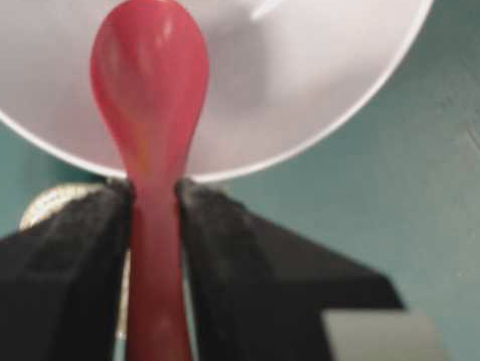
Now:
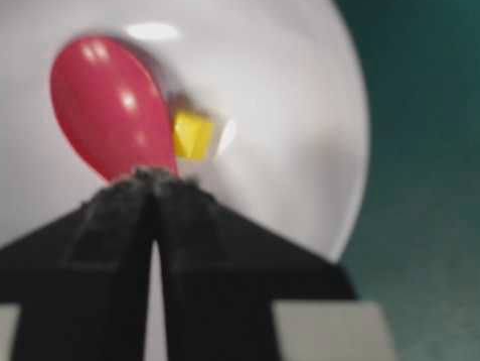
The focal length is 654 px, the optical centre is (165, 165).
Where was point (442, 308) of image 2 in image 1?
out of view
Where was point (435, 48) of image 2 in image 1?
out of view
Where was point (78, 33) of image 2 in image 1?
out of view
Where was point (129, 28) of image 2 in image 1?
out of view
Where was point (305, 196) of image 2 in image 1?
out of view
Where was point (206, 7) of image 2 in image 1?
out of view
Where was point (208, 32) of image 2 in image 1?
out of view
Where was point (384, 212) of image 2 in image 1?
out of view
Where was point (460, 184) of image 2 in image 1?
out of view
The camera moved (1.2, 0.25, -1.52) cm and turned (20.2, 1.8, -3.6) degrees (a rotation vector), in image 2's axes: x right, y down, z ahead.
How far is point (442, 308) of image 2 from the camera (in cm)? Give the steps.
In image 1: out of view, so can't triangulate
Estimated depth ≈ 26.1 cm
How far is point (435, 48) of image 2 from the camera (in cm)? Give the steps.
In image 1: out of view, so can't triangulate
Estimated depth ≈ 24.3 cm
